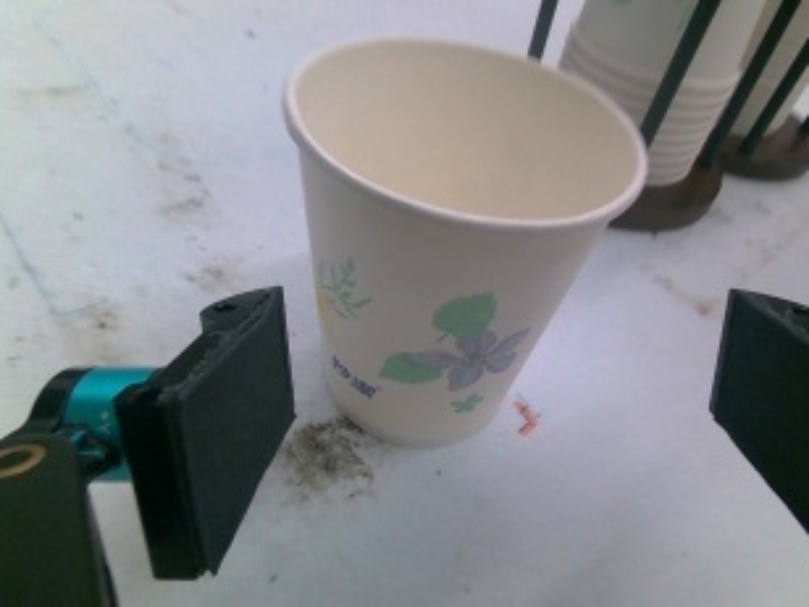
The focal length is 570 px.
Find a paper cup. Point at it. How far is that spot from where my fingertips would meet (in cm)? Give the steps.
Where the fingertips would meet: at (500, 353), depth ≈ 11.4 cm
Paper cup: at (474, 156), depth ≈ 14.7 cm
Forward = object depth − fingertip depth = 14.7 − 11.4 = 3.3 cm
Right of the fingertips ≈ -0.4 cm
Down from the fingertips ≈ -4.8 cm
Distance = √(forward² + right² + down²) = √(3.3² + (-0.4)² + (-4.8)²) = 5.8 cm
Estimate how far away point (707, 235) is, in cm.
24.9
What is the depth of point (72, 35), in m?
0.275
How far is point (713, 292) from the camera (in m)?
0.221
